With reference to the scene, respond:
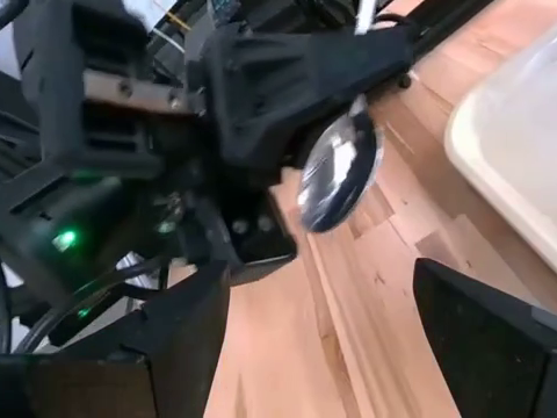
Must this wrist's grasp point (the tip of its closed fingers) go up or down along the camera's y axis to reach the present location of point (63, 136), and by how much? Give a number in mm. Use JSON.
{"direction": "up", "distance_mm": 41}

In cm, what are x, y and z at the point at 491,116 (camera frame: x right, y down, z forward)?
(17.9, -7.8, 30.8)

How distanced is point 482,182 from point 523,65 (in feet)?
0.407

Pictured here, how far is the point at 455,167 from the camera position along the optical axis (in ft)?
1.000

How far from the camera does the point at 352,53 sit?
0.483 ft

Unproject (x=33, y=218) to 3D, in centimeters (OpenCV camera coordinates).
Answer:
(-10.2, 0.4, 15.8)

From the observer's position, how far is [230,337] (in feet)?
1.223

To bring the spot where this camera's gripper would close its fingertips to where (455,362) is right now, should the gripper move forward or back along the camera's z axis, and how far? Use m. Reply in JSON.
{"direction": "back", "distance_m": 0.026}

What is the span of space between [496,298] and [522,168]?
0.233m

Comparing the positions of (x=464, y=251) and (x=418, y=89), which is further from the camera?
(x=418, y=89)

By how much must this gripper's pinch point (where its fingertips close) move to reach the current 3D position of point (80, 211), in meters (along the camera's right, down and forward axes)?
(-0.098, -0.017, 0.053)

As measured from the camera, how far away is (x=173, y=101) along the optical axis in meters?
0.146

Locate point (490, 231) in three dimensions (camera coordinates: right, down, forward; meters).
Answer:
(0.147, 0.016, 0.254)

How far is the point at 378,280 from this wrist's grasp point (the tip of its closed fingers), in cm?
19.9

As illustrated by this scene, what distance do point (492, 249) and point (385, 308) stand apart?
3.33 inches

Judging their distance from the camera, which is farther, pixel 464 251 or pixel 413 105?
pixel 413 105

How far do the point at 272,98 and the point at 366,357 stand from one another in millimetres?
199

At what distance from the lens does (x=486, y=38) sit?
0.363 metres

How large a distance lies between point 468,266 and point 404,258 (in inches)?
1.93

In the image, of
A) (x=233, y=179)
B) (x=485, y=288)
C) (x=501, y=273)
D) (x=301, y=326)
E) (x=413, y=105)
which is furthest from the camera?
(x=413, y=105)

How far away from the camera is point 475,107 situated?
31.4 cm

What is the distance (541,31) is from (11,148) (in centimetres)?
54.3

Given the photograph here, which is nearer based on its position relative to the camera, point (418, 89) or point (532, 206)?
point (532, 206)

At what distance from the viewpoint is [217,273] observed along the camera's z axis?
93mm

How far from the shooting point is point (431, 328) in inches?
3.67

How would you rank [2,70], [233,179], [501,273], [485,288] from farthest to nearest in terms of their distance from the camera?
1. [2,70]
2. [501,273]
3. [233,179]
4. [485,288]

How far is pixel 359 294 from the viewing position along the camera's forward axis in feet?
0.979
